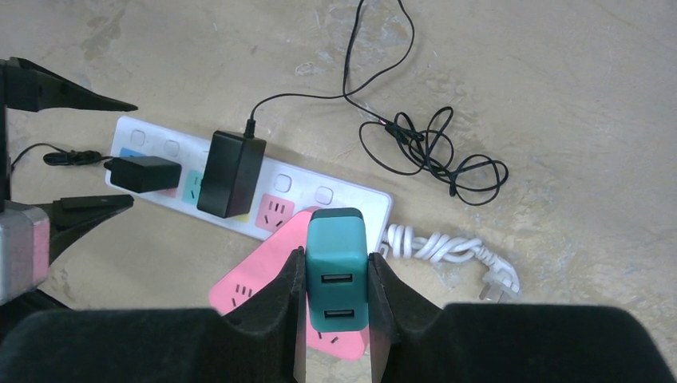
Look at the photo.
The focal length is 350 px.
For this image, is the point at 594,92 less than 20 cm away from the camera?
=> No.
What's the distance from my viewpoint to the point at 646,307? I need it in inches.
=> About 11.8 in.
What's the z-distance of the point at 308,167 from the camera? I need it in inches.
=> About 14.0 in.
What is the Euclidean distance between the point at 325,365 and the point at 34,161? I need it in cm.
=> About 43.0 cm.
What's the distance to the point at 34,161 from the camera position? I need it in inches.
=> About 16.7 in.
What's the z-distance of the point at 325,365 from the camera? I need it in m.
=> About 0.358 m.
